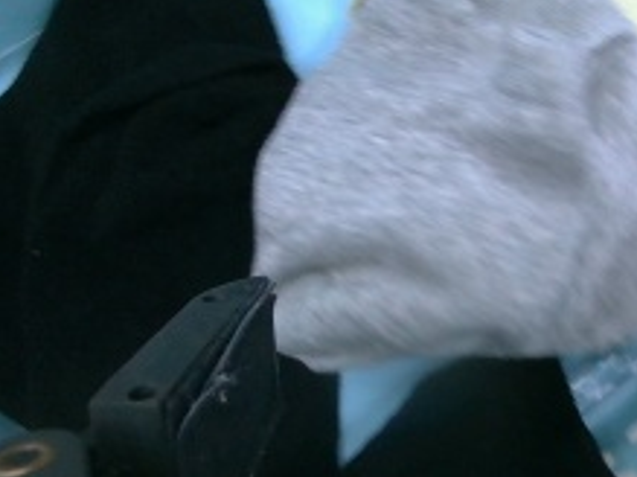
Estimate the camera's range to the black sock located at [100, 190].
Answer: I'd say 17.6 cm.
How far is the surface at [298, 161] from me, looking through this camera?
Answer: Looks like 16.3 cm.
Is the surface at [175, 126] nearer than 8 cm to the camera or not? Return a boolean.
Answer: False
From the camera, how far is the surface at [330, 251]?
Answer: About 14.8 cm from the camera.
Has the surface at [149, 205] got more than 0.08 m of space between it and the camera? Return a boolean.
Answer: True
